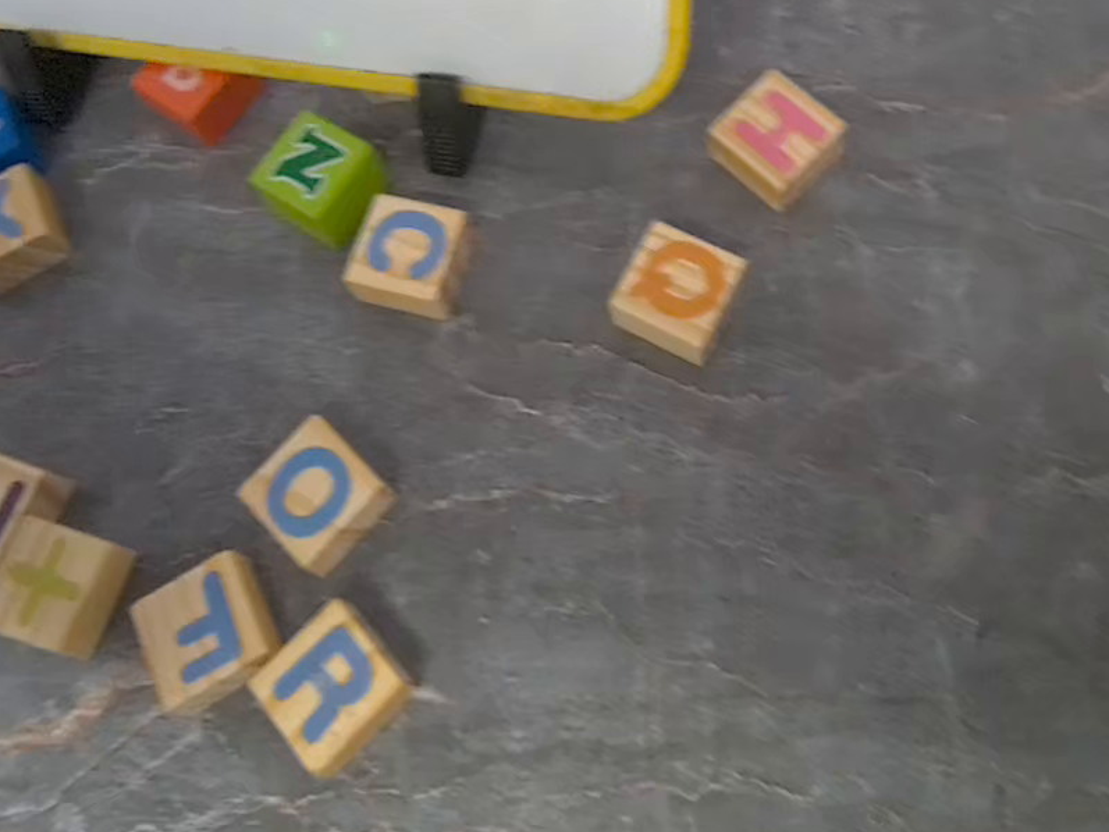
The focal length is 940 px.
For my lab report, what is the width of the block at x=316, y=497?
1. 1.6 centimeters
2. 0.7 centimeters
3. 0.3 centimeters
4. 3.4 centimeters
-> 4. 3.4 centimeters
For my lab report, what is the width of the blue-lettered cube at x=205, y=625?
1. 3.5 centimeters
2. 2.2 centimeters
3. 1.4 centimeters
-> 1. 3.5 centimeters
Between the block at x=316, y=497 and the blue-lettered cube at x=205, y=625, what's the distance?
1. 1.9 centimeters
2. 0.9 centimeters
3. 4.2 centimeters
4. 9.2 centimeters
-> 3. 4.2 centimeters
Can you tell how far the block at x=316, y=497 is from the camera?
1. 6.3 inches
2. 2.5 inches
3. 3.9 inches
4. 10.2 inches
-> 4. 10.2 inches
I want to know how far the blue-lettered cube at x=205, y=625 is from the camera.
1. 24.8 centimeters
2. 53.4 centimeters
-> 1. 24.8 centimeters
